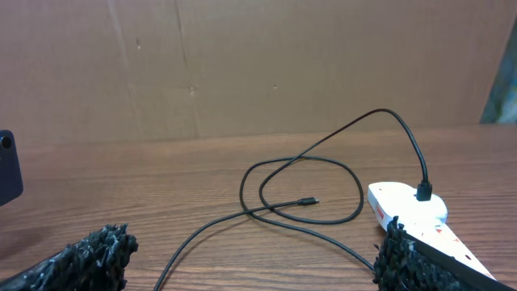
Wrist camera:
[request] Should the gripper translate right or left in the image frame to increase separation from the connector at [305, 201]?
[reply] Left
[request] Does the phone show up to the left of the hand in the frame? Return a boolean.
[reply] True
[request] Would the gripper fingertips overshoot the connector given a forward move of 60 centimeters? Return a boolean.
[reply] True
